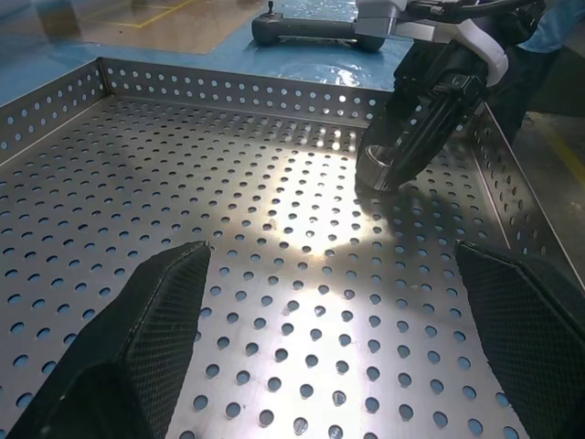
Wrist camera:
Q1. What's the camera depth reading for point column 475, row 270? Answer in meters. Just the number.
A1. 0.091

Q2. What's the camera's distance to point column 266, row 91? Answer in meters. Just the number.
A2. 0.400

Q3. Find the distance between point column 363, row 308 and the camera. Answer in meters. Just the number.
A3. 0.216

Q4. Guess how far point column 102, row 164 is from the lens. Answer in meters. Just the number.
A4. 0.325

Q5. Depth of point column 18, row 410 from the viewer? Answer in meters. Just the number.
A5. 0.170

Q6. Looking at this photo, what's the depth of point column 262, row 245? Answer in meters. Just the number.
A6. 0.255

